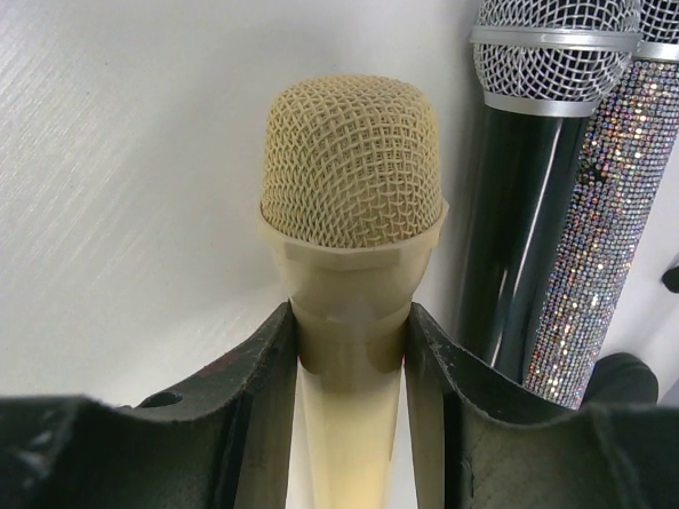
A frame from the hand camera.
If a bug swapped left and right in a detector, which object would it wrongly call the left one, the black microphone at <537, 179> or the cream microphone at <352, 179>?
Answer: The black microphone.
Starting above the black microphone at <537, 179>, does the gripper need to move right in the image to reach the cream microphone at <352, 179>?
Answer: No.
